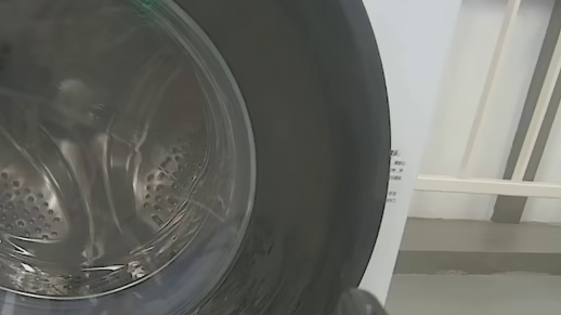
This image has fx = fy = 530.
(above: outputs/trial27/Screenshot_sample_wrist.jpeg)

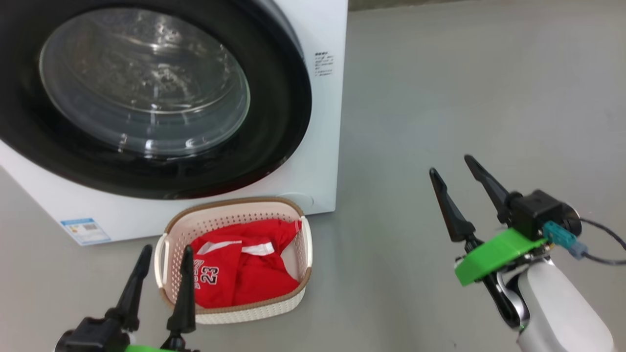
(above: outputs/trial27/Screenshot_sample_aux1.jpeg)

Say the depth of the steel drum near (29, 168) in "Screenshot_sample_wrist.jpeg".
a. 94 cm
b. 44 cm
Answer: b.
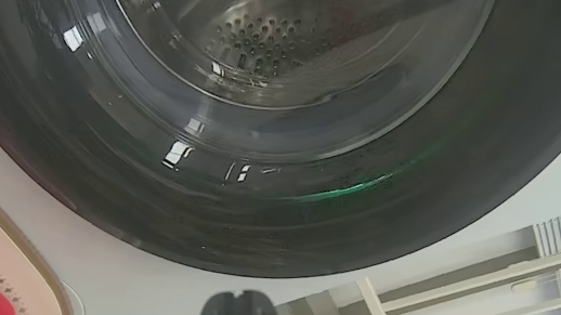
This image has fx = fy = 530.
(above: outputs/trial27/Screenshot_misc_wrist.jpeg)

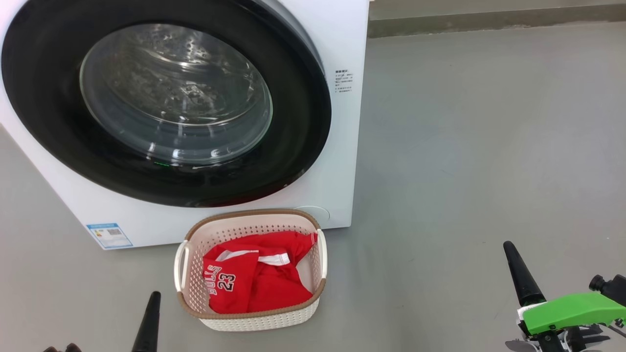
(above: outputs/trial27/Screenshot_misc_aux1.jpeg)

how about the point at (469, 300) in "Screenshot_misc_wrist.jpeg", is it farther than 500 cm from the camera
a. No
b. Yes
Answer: a.
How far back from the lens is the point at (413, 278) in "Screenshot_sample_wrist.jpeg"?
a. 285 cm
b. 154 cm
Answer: b.
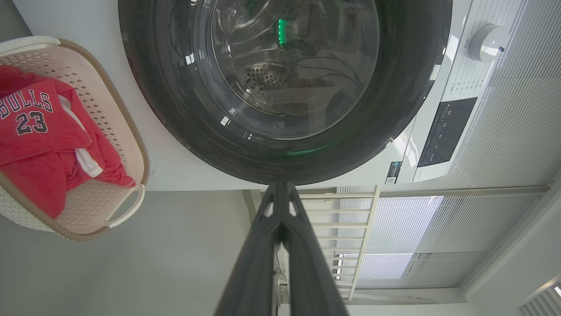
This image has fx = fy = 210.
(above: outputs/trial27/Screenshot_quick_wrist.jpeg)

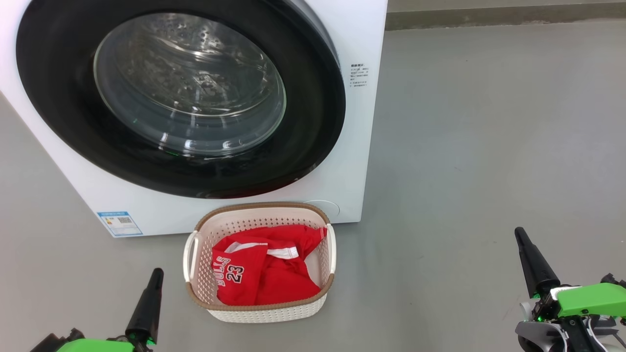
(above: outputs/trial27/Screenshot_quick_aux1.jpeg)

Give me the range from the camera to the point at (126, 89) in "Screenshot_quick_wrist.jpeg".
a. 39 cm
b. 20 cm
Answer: a.
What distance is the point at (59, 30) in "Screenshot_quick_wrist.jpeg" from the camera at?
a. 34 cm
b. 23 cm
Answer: a.
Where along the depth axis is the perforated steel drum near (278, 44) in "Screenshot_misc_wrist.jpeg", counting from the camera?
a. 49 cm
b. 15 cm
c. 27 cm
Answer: a.
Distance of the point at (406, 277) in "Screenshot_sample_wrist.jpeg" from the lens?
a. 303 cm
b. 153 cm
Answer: b.
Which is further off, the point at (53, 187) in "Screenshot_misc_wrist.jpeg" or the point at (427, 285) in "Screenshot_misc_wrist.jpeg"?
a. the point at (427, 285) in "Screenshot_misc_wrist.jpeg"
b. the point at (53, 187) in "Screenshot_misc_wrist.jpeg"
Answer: a.
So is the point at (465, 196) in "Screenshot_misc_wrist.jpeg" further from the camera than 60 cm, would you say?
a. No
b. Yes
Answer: a.
